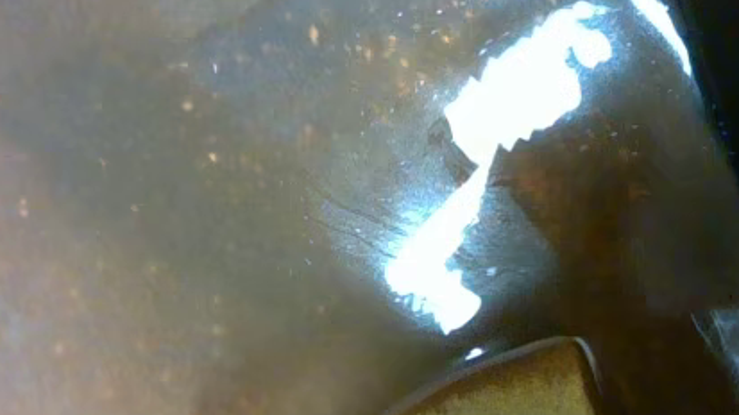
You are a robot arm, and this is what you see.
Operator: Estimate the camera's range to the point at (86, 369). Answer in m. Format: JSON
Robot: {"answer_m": 0.122}
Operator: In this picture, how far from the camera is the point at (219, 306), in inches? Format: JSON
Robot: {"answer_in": 4.4}
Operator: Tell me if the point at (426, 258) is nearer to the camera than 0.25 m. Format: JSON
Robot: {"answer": true}
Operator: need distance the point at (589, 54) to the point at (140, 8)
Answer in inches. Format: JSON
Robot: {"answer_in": 3.1}
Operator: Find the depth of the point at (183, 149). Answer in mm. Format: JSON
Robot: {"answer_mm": 112}
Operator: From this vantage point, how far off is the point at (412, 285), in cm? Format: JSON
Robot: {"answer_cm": 10.2}
